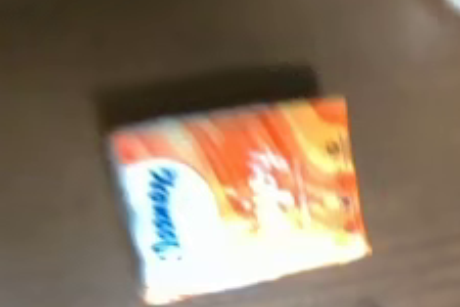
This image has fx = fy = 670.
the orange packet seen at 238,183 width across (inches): 2.7
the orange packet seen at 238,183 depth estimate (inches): 7.7
